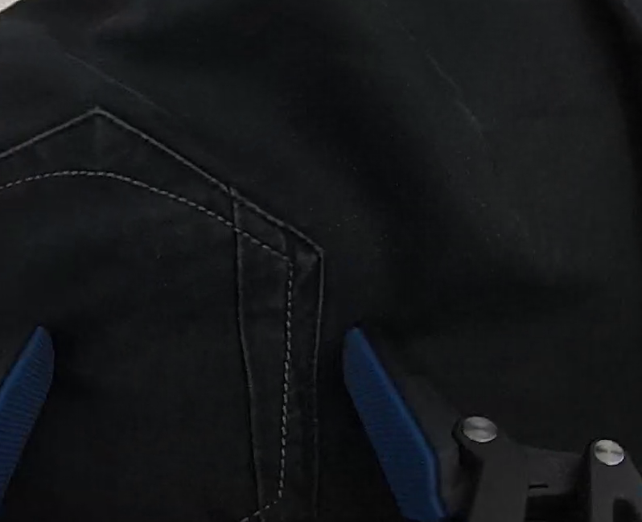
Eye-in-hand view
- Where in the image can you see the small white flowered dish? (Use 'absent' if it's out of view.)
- absent
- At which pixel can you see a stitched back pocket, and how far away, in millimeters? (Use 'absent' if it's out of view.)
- <65, 277>, 119mm
